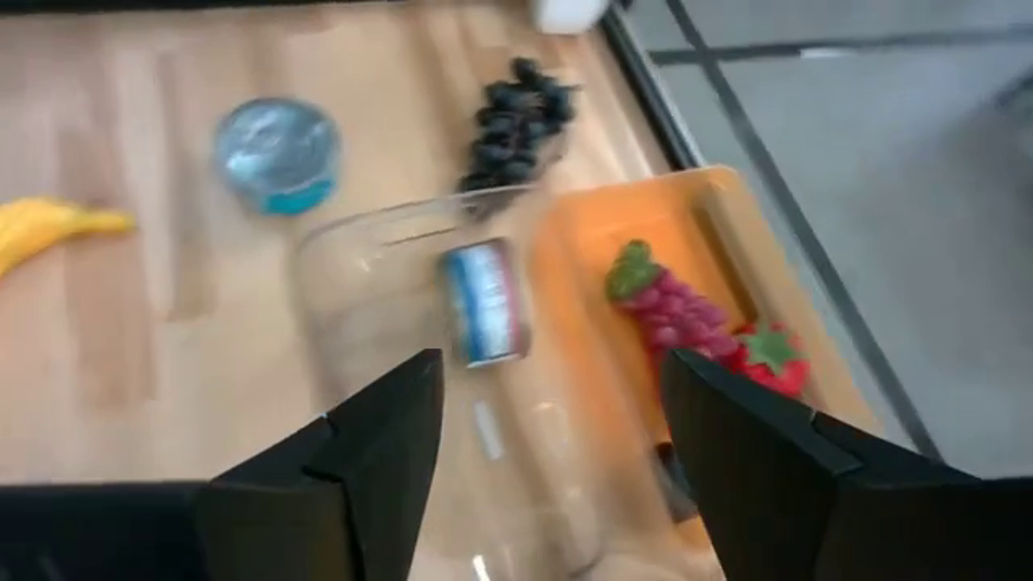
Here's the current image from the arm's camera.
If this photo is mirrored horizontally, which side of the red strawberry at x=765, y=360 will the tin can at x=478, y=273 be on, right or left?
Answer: right
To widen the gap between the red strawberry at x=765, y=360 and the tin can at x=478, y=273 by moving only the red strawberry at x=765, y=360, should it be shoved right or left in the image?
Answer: right
